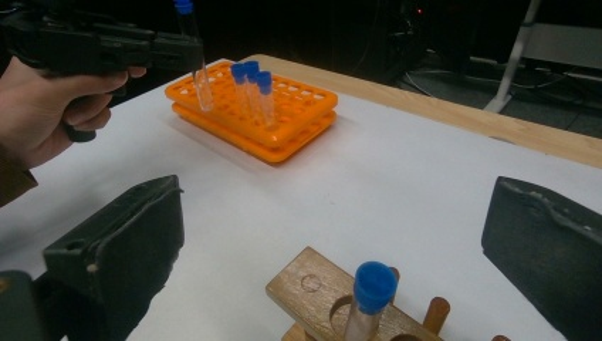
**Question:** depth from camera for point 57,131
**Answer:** 11.0 inches

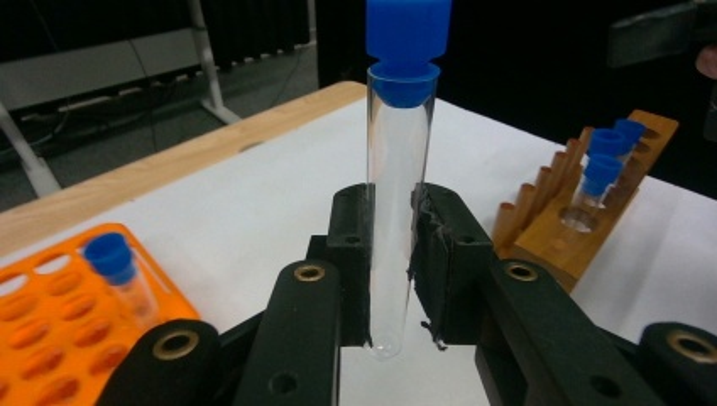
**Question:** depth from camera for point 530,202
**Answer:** 10.3 inches

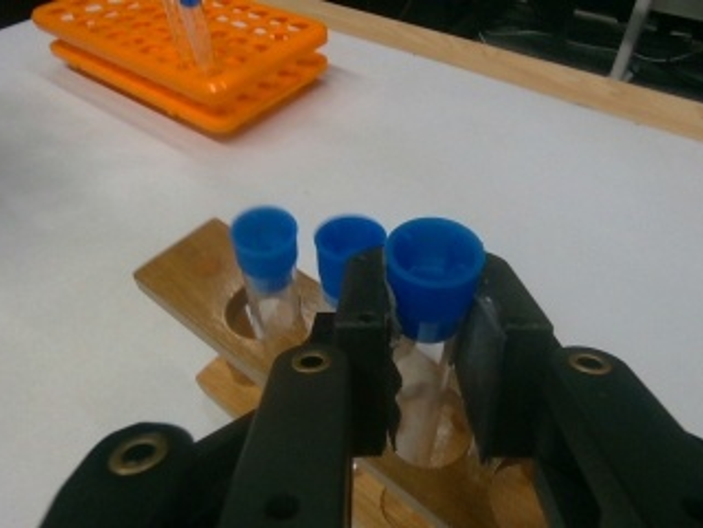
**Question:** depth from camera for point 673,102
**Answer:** 15.6 inches

